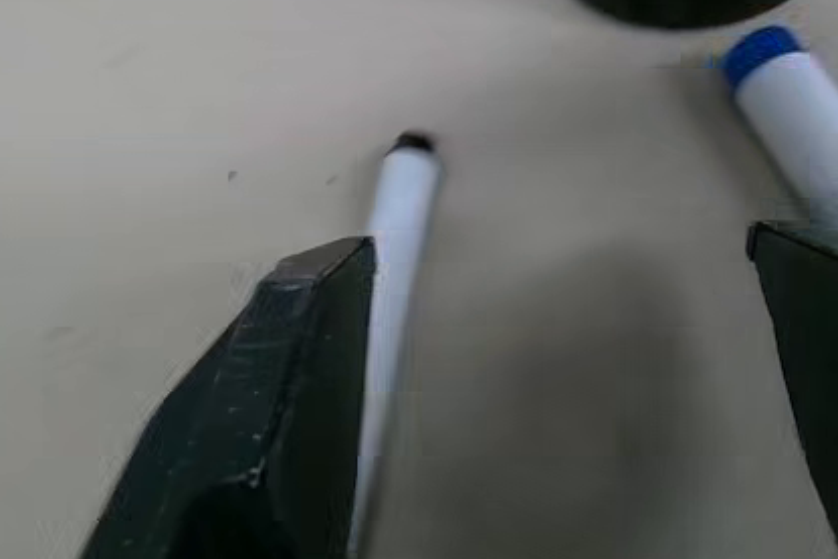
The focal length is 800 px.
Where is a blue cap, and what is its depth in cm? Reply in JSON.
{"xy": [772, 43], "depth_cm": 13.3}
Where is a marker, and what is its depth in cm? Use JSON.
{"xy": [412, 166], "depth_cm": 13.7}
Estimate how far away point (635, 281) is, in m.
0.12
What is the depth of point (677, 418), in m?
0.11
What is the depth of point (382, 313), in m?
0.12
